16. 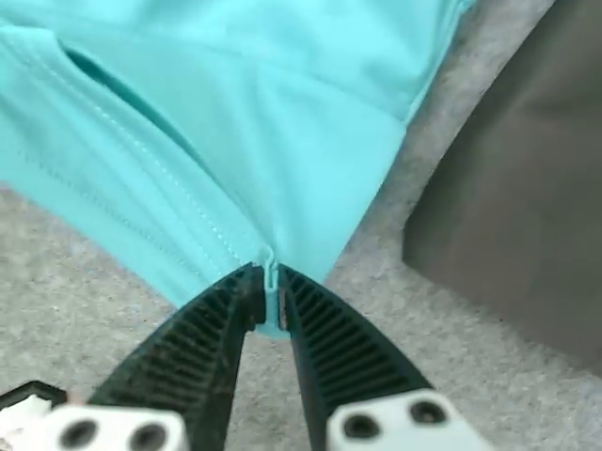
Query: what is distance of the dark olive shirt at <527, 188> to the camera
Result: 0.168 m
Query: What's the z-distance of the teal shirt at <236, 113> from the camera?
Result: 0.154 m
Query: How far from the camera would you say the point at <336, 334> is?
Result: 0.101 m
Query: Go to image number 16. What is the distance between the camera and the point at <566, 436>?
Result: 0.239 m
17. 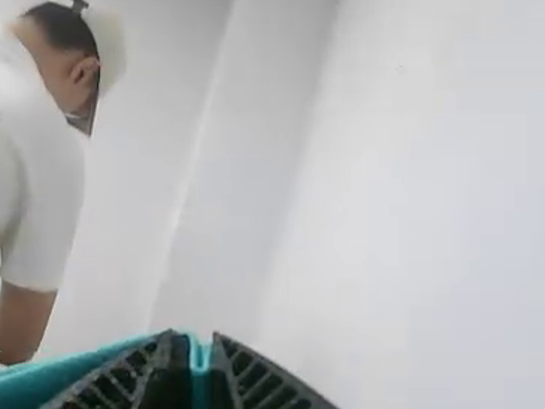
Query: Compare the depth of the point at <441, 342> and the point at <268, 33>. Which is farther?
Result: the point at <268, 33>
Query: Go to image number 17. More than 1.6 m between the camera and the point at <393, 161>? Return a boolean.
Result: false
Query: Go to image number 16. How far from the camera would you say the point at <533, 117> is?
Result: 0.159 m
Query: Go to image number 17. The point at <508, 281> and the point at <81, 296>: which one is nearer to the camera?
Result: the point at <508, 281>
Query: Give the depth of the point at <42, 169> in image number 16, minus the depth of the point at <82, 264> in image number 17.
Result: -1.388 m
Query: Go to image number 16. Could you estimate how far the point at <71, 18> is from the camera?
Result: 0.148 m
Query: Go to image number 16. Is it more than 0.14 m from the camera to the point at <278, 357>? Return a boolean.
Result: true
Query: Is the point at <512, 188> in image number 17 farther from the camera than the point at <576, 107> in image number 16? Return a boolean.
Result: true
